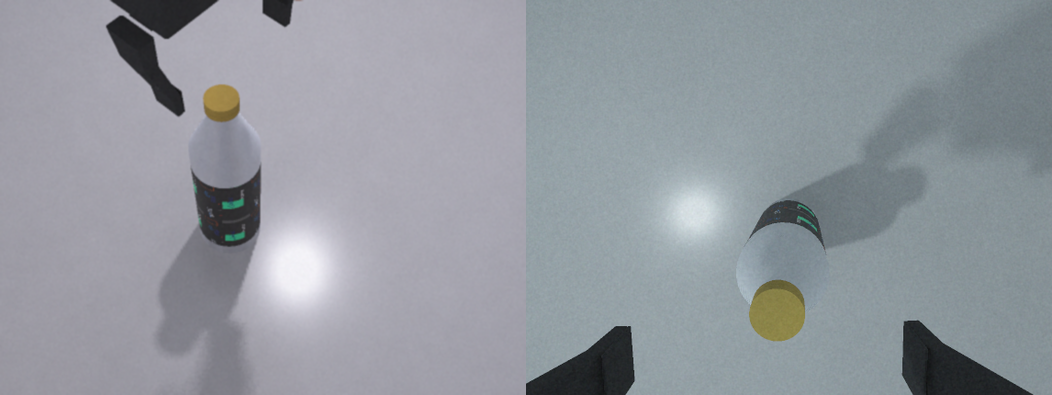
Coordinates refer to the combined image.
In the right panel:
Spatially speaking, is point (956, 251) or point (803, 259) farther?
point (956, 251)

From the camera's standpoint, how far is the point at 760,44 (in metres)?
0.376

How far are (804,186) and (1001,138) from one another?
0.683 feet

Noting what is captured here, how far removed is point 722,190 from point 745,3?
0.623 ft

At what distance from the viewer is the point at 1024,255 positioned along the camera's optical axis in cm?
39.8

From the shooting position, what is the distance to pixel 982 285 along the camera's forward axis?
405 mm

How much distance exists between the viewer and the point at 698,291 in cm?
41.5

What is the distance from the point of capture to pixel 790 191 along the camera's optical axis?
396mm

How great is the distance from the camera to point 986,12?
1.200ft

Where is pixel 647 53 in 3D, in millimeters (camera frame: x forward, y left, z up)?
(381, 145, 147)

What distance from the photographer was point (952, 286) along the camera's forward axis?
40.6cm

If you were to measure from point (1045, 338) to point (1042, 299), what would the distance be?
4.6 cm

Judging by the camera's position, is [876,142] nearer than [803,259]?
No

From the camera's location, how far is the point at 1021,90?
1.230ft

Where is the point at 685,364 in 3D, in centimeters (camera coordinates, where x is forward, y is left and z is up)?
(42.9, 12.1, -19.5)

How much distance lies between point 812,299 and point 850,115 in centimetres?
21.5
